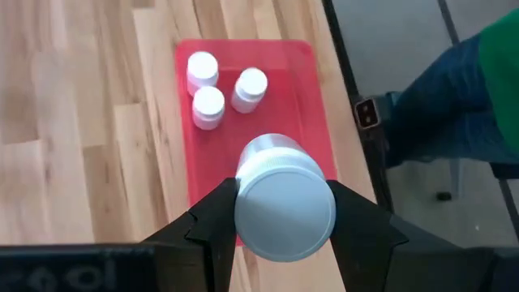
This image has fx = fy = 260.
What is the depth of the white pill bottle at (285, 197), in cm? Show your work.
True size ≈ 3.3 cm
Opposite edges: (236, 197), (334, 197)
Apparent size = 334 − 236 = 98 px
Distance from the camera = focal length × true size / apparent size = 260 × 3.3 / 98 = 8.8 cm
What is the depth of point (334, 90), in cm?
44.5
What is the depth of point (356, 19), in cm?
151.1
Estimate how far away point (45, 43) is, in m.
0.344
